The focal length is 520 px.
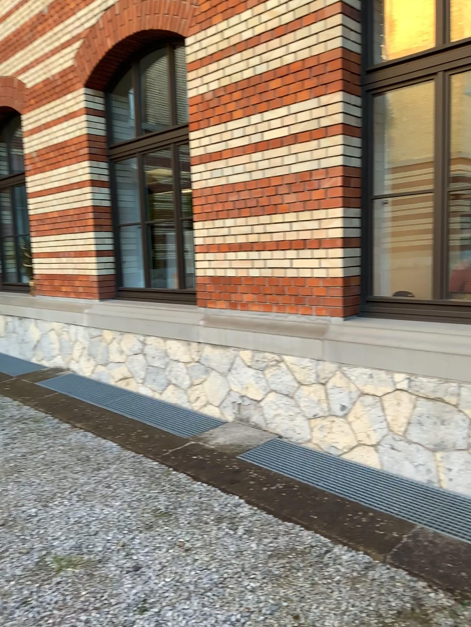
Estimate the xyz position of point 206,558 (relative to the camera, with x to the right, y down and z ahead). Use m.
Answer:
(-0.14, 1.23, 2.54)

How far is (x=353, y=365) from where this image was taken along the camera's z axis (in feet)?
11.7

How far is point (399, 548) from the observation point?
100 inches

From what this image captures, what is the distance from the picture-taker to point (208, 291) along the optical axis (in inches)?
183

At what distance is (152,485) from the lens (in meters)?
3.33

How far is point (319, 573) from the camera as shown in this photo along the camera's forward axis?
7.90ft

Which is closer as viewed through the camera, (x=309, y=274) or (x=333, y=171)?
(x=333, y=171)

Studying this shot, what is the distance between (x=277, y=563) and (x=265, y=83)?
10.8ft

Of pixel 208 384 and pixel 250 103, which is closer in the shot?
pixel 250 103

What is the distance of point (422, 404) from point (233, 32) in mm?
3190

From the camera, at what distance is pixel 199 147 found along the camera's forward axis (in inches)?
179

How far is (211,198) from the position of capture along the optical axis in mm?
4512

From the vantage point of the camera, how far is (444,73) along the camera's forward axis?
132 inches

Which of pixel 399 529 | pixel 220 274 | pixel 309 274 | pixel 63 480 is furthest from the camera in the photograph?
pixel 220 274

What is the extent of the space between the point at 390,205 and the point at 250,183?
44.6 inches

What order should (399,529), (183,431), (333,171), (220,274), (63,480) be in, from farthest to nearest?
(220,274)
(183,431)
(333,171)
(63,480)
(399,529)

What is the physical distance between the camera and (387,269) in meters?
4.18

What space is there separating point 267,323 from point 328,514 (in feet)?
5.44

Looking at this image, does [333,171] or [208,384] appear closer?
[333,171]

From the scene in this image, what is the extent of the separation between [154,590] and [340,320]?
2.10m

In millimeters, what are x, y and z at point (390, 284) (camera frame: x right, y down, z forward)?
(1251, -181, 4172)

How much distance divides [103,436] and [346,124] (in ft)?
9.91

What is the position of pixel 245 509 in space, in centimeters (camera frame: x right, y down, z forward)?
(6, 117, 299)
